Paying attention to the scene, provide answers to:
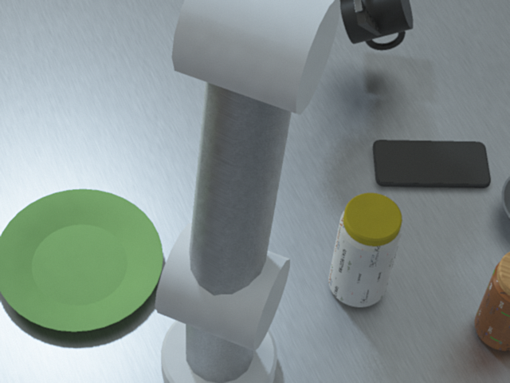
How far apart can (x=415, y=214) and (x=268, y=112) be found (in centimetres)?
56.2

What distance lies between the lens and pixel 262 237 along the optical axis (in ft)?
3.79

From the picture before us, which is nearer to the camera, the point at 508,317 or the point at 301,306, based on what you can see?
the point at 508,317

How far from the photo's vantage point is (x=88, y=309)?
1425 mm

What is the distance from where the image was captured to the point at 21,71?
164.0cm

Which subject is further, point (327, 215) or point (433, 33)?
point (433, 33)

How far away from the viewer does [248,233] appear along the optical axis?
1134 mm

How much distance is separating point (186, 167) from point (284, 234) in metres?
0.16

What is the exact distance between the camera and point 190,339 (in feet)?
4.29

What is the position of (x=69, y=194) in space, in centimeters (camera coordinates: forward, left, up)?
(150.5, 23.0, -0.3)

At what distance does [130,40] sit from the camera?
168.3 centimetres

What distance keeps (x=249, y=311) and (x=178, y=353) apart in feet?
0.65

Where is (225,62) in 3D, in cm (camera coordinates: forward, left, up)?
(96.7, 2.3, 10.3)

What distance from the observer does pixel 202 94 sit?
163.3 centimetres

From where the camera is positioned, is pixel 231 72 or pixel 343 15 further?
pixel 343 15

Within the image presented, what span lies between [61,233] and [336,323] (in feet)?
1.16

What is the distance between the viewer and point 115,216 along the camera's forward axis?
1498 mm
